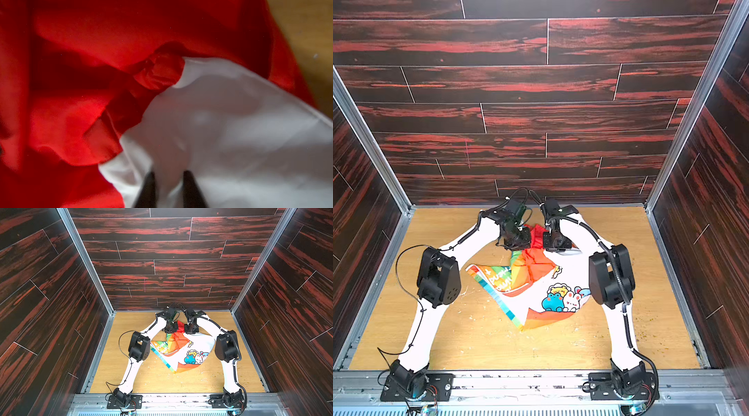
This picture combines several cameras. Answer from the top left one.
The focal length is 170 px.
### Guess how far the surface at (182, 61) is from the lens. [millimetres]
103 millimetres

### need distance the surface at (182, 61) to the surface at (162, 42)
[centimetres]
1.8 centimetres

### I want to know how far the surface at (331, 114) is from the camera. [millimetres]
151 millimetres

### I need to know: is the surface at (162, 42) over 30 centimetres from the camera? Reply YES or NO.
NO

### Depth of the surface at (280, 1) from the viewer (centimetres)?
12.3 centimetres

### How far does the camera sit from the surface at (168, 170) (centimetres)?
9.3 centimetres

